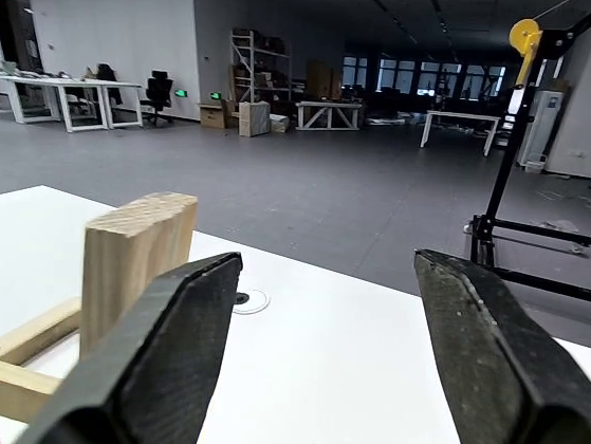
Of the point at 151,299 and the point at 108,276, the one sitting further away is the point at 108,276.
Of the point at 20,195 and the point at 319,338, the one sitting further away is the point at 20,195.
Of the point at 454,282 and the point at 387,419, the one sitting further away is the point at 387,419.
